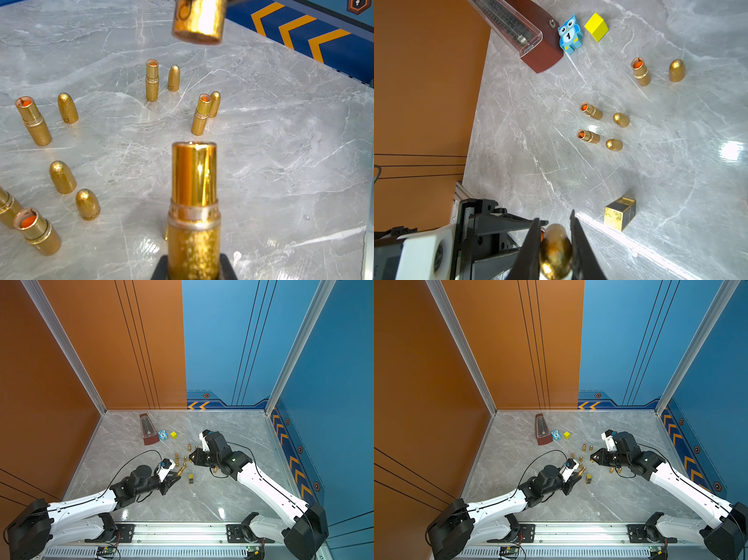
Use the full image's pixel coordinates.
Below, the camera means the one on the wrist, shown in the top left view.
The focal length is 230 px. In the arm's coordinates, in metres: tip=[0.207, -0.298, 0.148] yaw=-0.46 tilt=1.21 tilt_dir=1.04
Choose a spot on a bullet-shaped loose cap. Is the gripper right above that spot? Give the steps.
Bullet-shaped loose cap: at (68, 108)
Going straight down, the gripper lands at: (194, 265)
Gap right in the picture ≈ -0.142 m
Gap up in the picture ≈ 0.191 m
Picture right, in the arm's axes = (cos(yaw), sin(yaw)) = (cos(-0.46), sin(-0.46)) = (0.896, -0.444)
Picture up, in the arm's axes = (-sin(yaw), cos(yaw)) = (0.444, 0.896)
Move = gap right · picture right + gap up · picture up = -0.142 · (0.896, -0.444) + 0.191 · (0.444, 0.896) = (-0.042, 0.234) m
Target = tip + move = (0.207, -0.298) + (-0.042, 0.234) = (0.165, -0.064) m
Distance to move = √((-0.042)² + 0.234²) = 0.238 m
Lined up (within 0.02 m)? 0.238 ≥ 0.02, so no
